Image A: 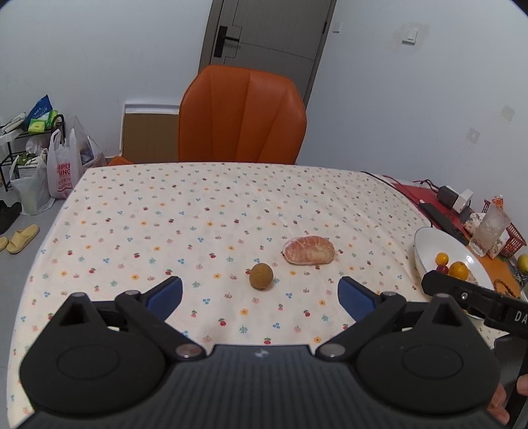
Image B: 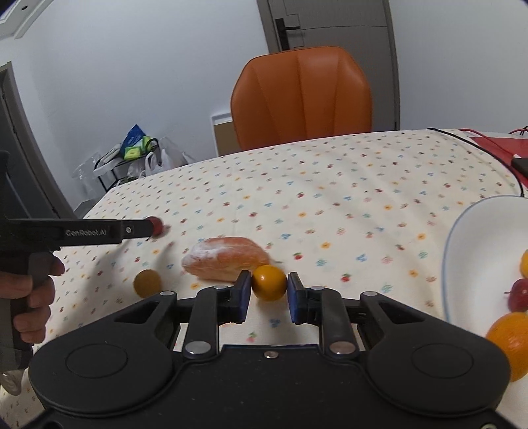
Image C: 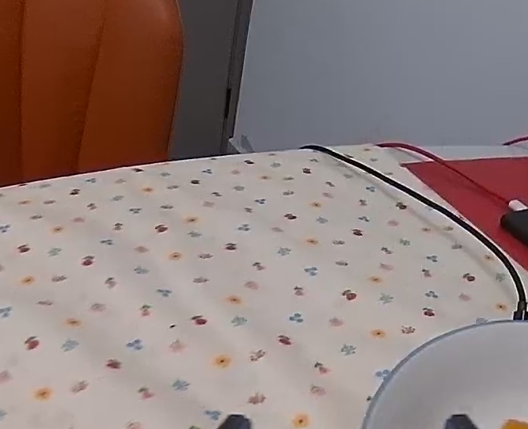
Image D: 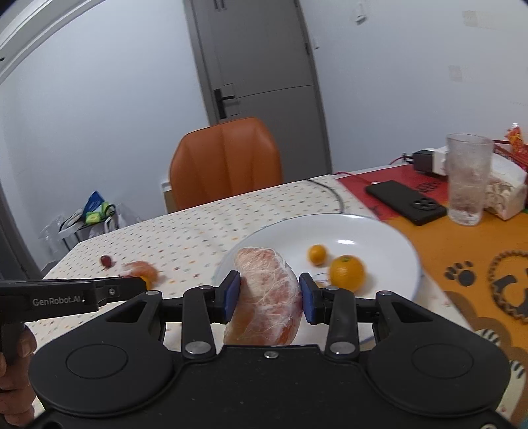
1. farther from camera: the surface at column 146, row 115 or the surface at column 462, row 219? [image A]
The surface at column 146, row 115, by depth.
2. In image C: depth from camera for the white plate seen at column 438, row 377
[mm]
237 millimetres, roughly.
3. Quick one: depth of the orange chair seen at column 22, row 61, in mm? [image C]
Maybe 810 millimetres.
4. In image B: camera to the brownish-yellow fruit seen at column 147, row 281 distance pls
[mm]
Somewhere near 191 millimetres.
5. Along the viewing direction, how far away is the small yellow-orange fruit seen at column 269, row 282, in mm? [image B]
Depth: 127 millimetres.
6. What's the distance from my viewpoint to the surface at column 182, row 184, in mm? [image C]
Around 426 millimetres.
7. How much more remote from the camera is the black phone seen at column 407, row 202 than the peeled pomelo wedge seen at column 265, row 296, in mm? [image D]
By about 248 millimetres.
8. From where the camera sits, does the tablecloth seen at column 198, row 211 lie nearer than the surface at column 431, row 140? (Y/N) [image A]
Y
